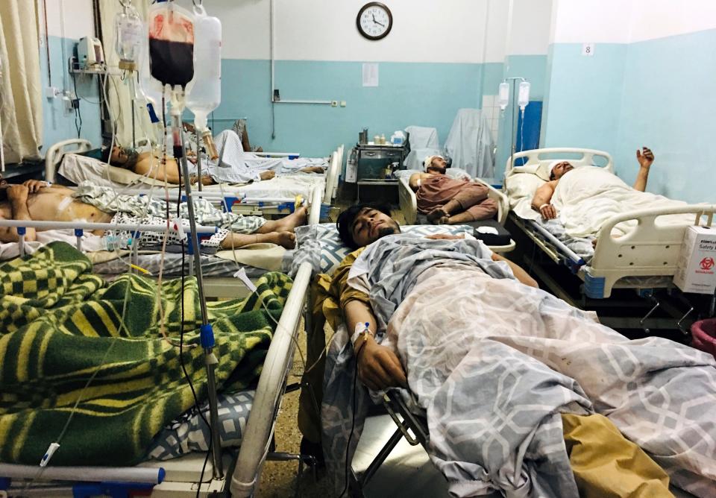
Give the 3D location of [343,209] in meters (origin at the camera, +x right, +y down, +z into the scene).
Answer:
(-0.18, -0.49, 6.57)

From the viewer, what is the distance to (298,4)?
6.29m

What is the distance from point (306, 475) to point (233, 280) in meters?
0.95

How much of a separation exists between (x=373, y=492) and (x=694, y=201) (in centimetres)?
305

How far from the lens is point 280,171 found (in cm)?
520

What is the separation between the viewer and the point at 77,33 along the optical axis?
4367mm

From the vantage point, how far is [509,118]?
5305 mm

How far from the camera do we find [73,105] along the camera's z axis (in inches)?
169

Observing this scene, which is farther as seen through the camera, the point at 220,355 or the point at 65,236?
the point at 65,236

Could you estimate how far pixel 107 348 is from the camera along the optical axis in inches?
49.4

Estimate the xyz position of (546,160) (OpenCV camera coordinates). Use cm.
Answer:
(161, -76, 461)

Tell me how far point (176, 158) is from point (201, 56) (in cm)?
33

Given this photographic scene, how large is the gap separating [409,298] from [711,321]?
66.9 inches

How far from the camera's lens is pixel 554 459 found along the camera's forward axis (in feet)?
3.51

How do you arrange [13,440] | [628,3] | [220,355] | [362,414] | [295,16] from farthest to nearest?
1. [295,16]
2. [628,3]
3. [362,414]
4. [220,355]
5. [13,440]

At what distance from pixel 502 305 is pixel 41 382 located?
4.03ft

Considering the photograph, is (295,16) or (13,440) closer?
(13,440)

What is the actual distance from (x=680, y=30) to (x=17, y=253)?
4280mm

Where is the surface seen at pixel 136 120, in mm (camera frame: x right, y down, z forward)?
(-1955, -1138, 4773)

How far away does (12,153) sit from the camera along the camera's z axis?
11.1 ft

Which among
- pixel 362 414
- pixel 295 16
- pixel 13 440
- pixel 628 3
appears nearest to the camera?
pixel 13 440

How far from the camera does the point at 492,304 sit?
165 centimetres

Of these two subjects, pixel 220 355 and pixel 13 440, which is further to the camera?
pixel 220 355
